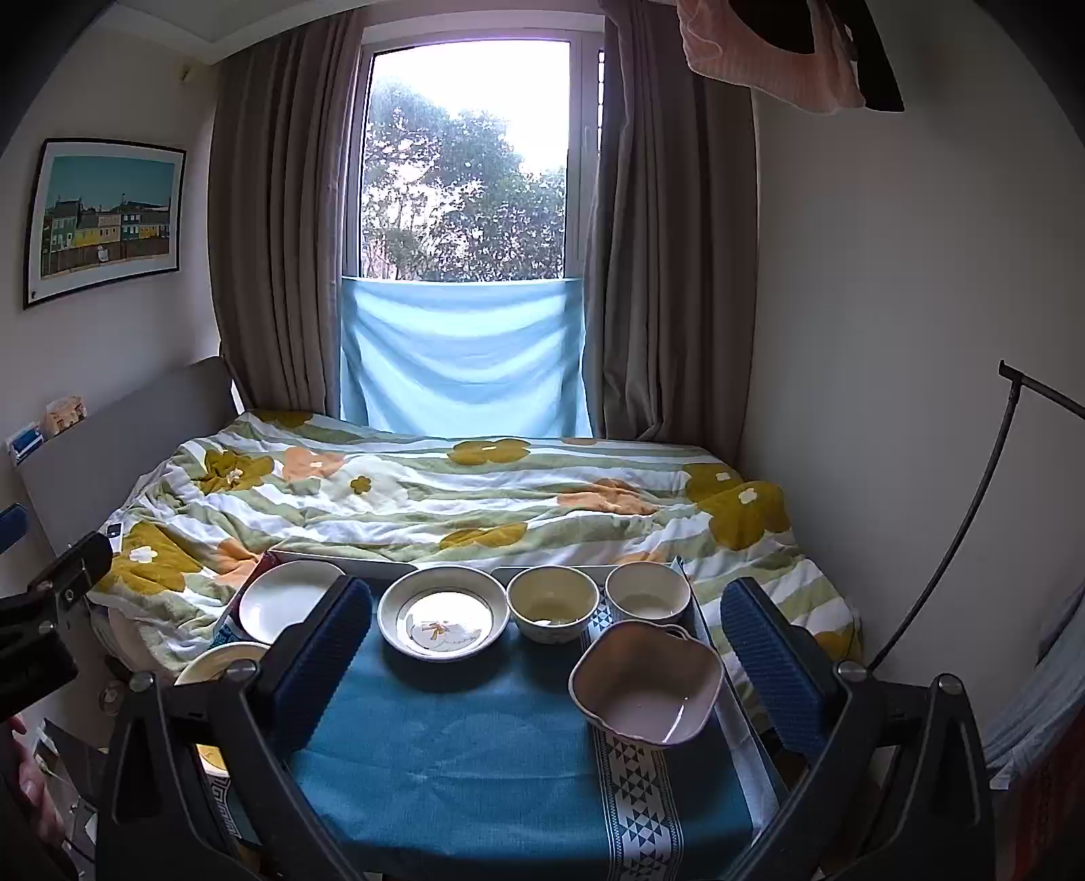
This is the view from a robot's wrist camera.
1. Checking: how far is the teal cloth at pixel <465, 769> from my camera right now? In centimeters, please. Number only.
32.9
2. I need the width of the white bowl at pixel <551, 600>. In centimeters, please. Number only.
11.1
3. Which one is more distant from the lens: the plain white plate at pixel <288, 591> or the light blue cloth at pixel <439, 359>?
light blue cloth
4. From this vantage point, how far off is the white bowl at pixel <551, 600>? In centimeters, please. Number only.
54.0
